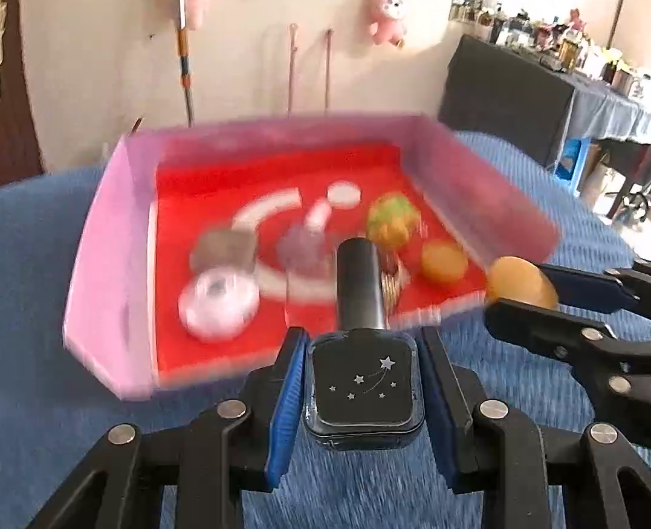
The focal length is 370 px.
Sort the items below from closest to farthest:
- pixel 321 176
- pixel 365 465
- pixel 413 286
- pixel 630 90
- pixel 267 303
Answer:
pixel 365 465
pixel 267 303
pixel 413 286
pixel 321 176
pixel 630 90

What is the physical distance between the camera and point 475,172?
12.19 inches

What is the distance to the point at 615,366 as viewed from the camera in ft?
0.317

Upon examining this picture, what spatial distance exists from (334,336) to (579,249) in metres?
0.340

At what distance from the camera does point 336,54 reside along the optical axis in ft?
4.229

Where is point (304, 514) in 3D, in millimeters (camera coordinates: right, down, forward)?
(-13, 125, 157)

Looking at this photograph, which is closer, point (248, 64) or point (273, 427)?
point (273, 427)

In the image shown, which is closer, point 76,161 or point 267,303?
point 267,303

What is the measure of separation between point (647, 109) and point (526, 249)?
1.716m

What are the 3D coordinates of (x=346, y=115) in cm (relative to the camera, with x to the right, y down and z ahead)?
(1.8, -14.6, 34.6)

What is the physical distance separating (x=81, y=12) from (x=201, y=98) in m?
0.604

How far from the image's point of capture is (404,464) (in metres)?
0.179

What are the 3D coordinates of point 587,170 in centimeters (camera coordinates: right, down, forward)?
(149.3, -52.8, 170.8)

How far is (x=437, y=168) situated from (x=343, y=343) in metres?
0.300

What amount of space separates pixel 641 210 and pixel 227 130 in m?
2.084

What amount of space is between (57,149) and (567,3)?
2578 millimetres

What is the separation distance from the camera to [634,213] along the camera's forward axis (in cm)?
145.3

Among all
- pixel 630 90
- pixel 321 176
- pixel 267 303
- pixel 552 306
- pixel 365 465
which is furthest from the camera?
pixel 630 90

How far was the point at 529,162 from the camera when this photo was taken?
47.1 centimetres

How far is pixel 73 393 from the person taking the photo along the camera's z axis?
0.185 meters

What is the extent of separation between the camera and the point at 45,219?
29.8 cm

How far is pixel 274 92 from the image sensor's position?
4.357ft

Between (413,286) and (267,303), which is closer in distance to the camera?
(267,303)
